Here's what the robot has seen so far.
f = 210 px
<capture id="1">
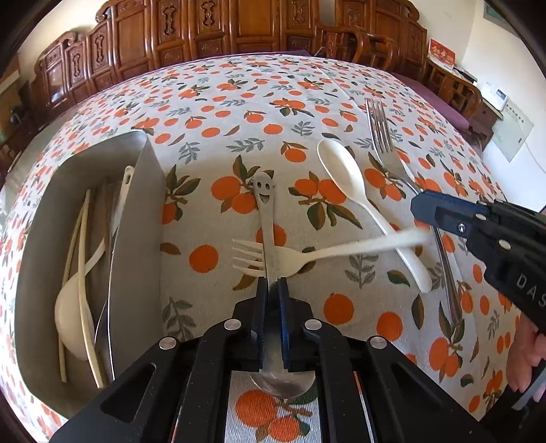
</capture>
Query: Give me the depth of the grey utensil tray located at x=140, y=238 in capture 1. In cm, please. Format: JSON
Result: {"result_cm": 10.8}
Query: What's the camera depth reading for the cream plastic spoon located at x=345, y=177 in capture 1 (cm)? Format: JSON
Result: {"result_cm": 17.2}
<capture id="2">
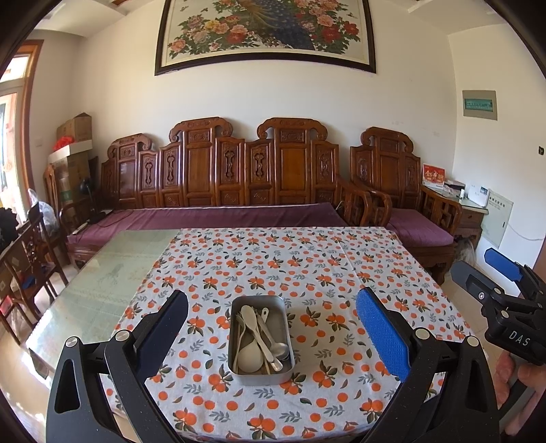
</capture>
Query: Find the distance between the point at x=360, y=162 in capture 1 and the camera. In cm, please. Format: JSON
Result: {"result_cm": 19.4}
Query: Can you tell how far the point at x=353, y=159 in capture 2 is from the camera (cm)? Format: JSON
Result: {"result_cm": 147.3}
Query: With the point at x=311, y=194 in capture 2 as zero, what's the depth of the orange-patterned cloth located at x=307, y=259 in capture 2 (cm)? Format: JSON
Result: {"result_cm": -81.3}
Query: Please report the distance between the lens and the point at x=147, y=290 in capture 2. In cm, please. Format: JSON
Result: {"result_cm": 54.7}
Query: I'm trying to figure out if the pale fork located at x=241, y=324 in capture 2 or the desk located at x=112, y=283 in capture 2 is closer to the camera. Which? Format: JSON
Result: {"result": "pale fork"}
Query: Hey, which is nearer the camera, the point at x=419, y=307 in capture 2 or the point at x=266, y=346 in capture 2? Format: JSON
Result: {"result": "point at x=266, y=346 in capture 2"}
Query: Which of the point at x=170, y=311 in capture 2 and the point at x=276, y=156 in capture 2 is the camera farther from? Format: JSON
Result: {"result": "point at x=276, y=156 in capture 2"}
